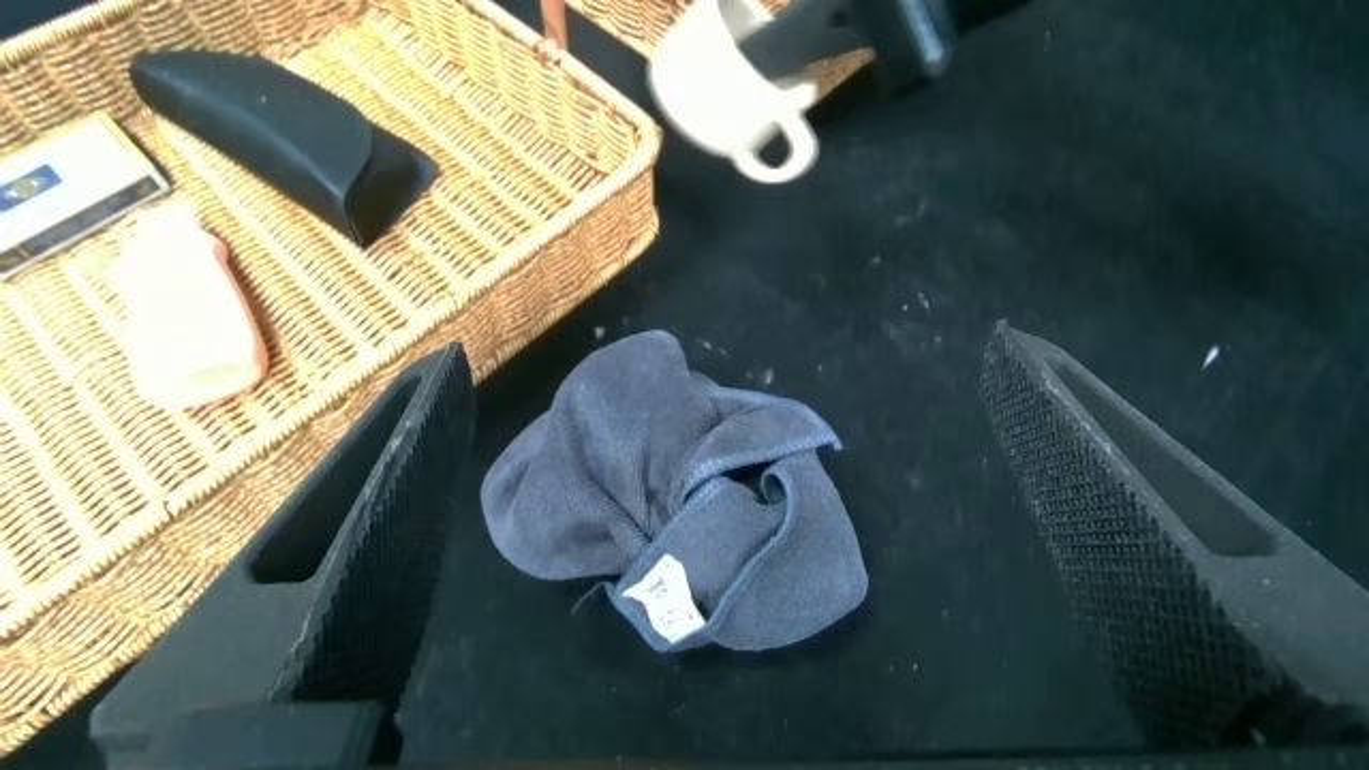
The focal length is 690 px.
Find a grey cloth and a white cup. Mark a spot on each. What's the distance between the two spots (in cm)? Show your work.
Grey cloth: pixel (664, 467), depth ≈ 27.1 cm
White cup: pixel (724, 105), depth ≈ 25.7 cm
Offset across the image ≈ 13.8 cm
Depth offset = 27.1 − 25.7 = 1.4 cm
Straight-line distance = √(offset across the image² + depth offset²) = √(13.8² + 1.4²) = 13.9 cm
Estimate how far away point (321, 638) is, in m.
0.069
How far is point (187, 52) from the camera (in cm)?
40.0
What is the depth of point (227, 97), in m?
0.378
